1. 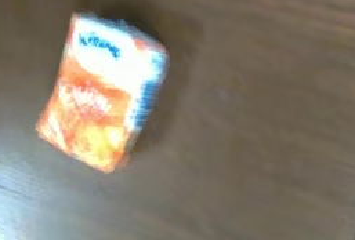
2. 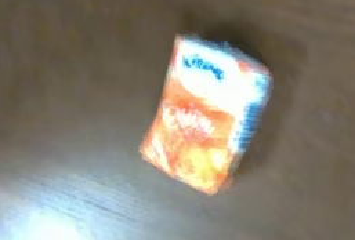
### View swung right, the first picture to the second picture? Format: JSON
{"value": "no"}

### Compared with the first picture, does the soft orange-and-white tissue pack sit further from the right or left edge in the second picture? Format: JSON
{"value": "left"}

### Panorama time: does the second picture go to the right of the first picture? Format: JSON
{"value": "no"}

